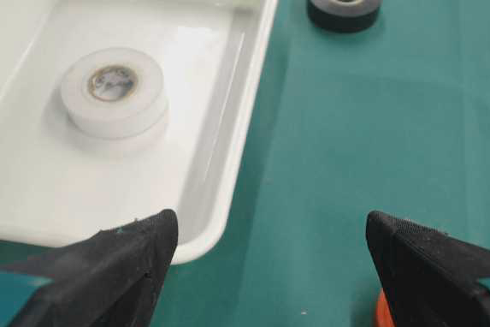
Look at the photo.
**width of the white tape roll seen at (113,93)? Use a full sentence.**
A gripper closing on the white tape roll seen at (113,93) needs an opening of about 2.9 inches.

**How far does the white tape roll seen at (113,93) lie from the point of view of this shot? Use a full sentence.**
The distance from the camera to the white tape roll seen at (113,93) is 16.1 inches.

